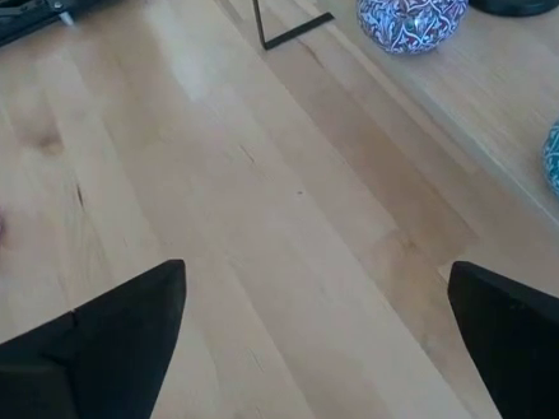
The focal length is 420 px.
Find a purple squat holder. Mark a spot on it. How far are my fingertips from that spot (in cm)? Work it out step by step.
Where the fingertips would meet: at (323, 281), depth: about 10.9 cm
Purple squat holder: at (410, 12), depth: about 21.6 cm
Ahead = object depth - fingertip depth = 21.6 - 10.9 = 10.7 cm
Right of the fingertips: about 5.6 cm
Down from the fingertips: about -12.3 cm
Total distance = sqrt(ahead^2 + right^2 + down^2) = sqrt(10.7^2 + 5.6^2 + (-12.3)^2) = 17.2 cm
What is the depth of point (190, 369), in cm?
32.3
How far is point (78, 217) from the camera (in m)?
0.401
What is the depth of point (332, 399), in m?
0.302
